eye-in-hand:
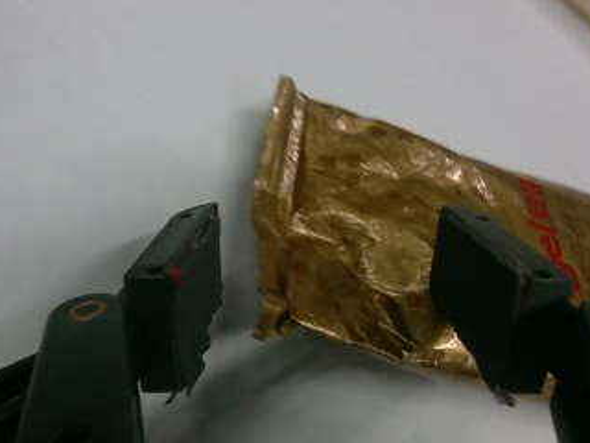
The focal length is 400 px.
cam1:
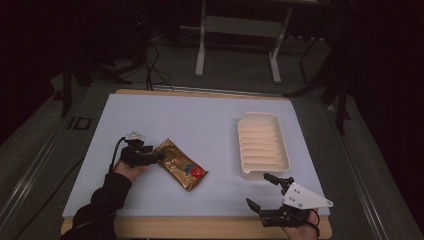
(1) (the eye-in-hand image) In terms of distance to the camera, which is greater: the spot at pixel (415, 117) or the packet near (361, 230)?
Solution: spot at pixel (415, 117)
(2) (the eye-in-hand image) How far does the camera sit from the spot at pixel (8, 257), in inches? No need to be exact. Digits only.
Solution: 4
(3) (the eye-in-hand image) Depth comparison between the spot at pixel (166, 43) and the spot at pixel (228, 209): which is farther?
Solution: spot at pixel (166, 43)
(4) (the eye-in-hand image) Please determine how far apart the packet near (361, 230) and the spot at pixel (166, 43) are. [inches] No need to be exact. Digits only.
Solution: 4
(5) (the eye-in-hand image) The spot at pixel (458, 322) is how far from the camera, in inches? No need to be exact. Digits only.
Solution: 3
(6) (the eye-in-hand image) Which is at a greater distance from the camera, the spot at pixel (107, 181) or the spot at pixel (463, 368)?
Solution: spot at pixel (107, 181)
